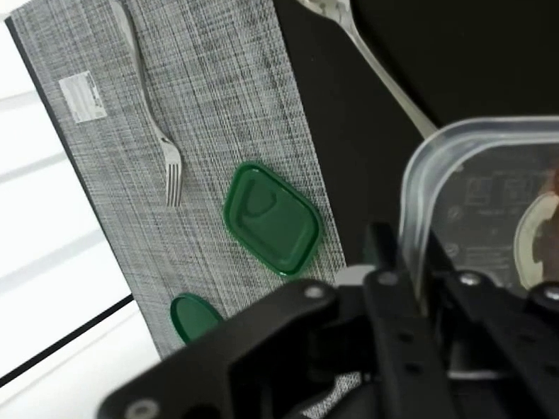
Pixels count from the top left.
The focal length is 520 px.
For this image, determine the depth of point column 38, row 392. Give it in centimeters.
Approximately 90.5 cm
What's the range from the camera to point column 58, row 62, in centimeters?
Approximately 53.0 cm
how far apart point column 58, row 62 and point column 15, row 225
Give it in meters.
Approximately 0.615 m
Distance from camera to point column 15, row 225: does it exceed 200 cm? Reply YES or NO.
NO
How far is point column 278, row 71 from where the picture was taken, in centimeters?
Approximately 36.5 cm
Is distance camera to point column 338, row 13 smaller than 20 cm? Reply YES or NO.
NO
